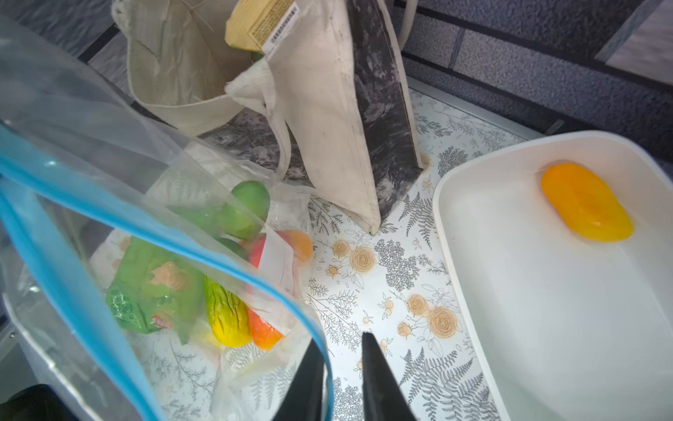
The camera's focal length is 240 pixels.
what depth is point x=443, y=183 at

33.2 cm

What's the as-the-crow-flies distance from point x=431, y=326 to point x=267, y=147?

33.3 cm

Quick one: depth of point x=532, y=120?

43.3 cm

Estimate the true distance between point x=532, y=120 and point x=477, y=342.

39.3 cm

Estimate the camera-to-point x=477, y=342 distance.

26.4 cm

